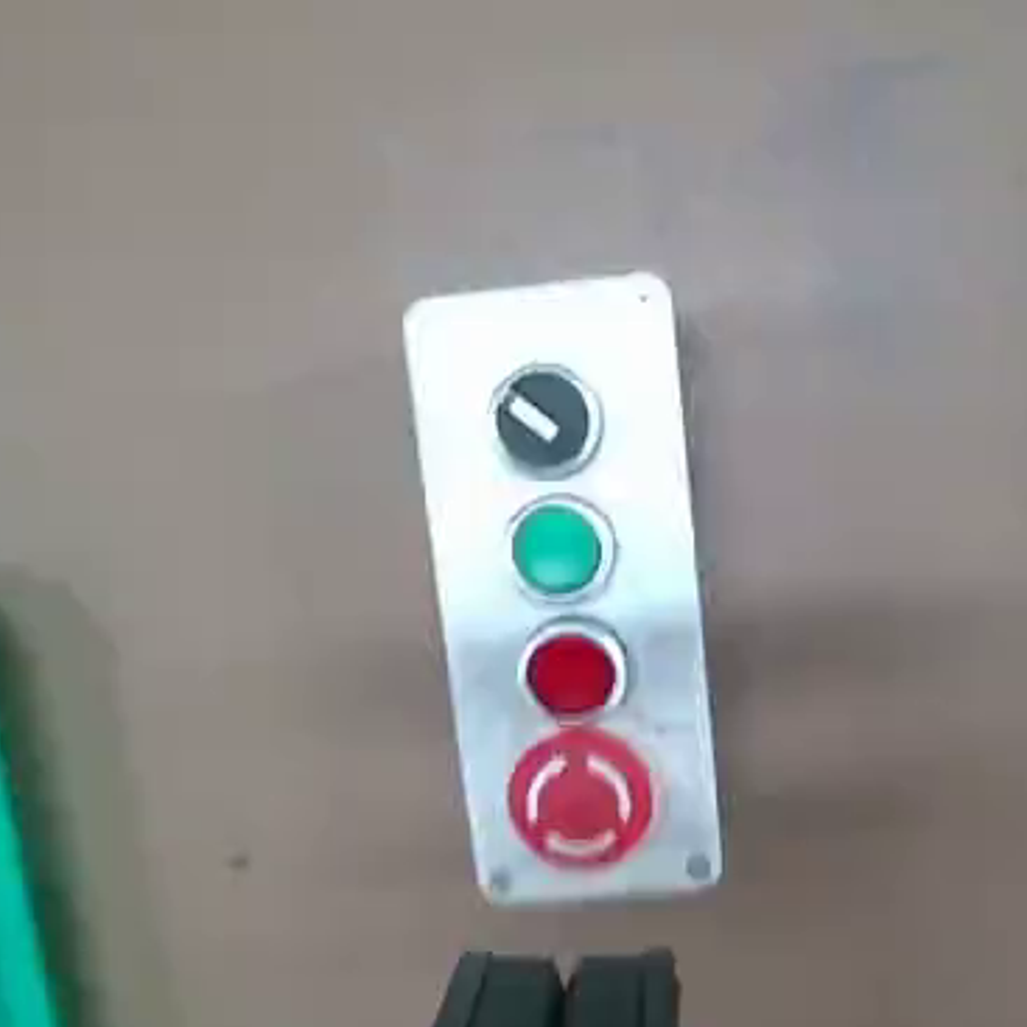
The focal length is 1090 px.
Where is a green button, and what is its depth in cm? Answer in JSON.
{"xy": [555, 547], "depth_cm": 28.1}
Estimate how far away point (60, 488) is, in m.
0.366
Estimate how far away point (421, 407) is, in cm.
28.6
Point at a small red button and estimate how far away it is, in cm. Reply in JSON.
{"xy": [575, 661], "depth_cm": 28.7}
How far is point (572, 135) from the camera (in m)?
0.334
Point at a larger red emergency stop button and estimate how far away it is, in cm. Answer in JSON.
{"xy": [580, 787], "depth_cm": 28.9}
